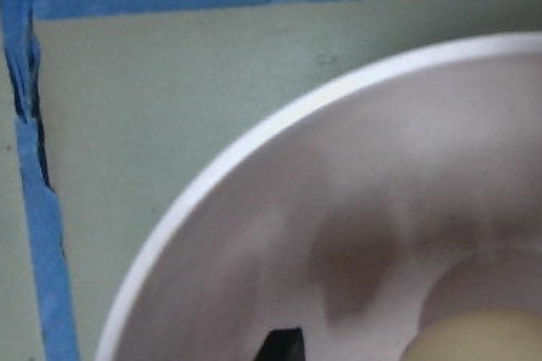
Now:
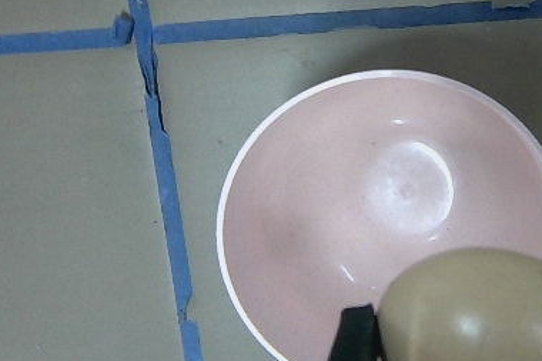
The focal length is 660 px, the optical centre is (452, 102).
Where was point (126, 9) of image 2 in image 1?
out of view
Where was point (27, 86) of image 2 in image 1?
out of view
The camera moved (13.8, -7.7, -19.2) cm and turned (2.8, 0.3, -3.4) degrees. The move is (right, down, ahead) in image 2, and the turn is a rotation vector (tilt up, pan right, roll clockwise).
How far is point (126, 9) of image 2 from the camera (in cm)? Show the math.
Same point in image 1: out of view, so can't triangulate
Estimated depth ~ 33.9 cm
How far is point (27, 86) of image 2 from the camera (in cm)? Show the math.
Same point in image 1: out of view, so can't triangulate
Estimated depth ~ 35.0 cm
